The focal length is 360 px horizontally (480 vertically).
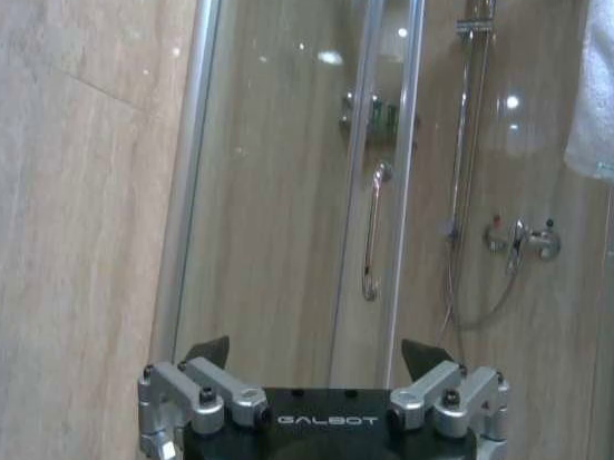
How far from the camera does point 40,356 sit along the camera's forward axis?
506mm

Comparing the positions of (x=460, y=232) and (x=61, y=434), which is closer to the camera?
(x=61, y=434)

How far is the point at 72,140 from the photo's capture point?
51.3 cm

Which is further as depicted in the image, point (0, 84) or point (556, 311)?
point (556, 311)

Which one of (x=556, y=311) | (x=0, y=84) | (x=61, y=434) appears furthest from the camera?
(x=556, y=311)

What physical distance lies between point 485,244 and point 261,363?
2.772 feet

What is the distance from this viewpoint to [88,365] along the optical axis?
1.853ft

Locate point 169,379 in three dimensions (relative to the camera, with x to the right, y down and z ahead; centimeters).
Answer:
(-5.3, 4.3, 13.9)

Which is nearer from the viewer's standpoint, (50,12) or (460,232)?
(50,12)

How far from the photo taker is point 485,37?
1205 millimetres

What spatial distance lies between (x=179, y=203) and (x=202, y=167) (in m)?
0.07

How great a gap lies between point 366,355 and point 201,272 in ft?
1.06

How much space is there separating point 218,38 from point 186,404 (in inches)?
25.84

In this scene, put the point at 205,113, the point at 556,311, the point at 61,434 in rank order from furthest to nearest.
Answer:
the point at 556,311 > the point at 205,113 > the point at 61,434

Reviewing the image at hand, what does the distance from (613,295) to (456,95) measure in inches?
24.30

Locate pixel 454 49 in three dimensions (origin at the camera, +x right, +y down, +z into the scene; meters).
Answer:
(0.506, -0.466, 1.254)

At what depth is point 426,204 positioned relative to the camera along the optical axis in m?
1.23

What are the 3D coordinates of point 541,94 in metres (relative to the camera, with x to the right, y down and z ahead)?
(0.708, -0.309, 1.108)

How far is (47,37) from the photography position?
1.552ft

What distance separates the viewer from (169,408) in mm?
146

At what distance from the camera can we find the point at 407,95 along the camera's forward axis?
51.1cm

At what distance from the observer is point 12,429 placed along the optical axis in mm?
485

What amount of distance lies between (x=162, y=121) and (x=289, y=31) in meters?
0.25
